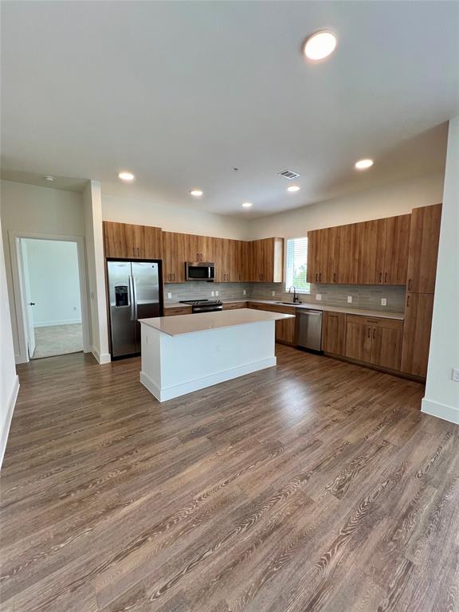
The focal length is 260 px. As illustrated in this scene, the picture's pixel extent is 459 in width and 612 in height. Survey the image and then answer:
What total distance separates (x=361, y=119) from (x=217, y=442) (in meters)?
3.36

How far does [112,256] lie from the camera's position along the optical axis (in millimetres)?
4461

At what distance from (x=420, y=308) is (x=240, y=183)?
10.6 feet

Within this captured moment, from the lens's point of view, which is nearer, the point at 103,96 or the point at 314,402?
the point at 103,96

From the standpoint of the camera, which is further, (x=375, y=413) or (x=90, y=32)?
(x=375, y=413)

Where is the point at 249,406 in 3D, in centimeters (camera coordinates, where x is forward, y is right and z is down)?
(298, 24, 118)

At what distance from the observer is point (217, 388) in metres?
3.46

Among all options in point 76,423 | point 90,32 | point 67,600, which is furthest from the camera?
point 76,423

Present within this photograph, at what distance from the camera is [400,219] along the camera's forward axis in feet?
12.6

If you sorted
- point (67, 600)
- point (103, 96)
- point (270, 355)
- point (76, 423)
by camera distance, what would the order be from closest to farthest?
point (67, 600)
point (103, 96)
point (76, 423)
point (270, 355)

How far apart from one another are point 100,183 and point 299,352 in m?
4.68

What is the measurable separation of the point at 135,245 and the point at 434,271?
4.64 metres

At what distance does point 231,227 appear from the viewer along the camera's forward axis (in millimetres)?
6773

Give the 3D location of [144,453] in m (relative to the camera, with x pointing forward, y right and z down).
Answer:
(2.21, -0.74, 1.28)

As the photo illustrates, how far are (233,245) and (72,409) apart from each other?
4.86 metres

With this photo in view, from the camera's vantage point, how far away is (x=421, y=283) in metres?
3.38

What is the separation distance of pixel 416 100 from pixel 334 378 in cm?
326

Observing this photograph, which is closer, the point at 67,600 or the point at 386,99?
the point at 67,600

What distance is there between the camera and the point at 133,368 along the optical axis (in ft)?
13.8

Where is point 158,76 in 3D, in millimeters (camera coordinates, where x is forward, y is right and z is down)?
(1933, -534, -1742)

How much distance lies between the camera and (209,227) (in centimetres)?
635

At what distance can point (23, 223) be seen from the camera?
4.25 meters

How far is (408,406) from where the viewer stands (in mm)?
2992
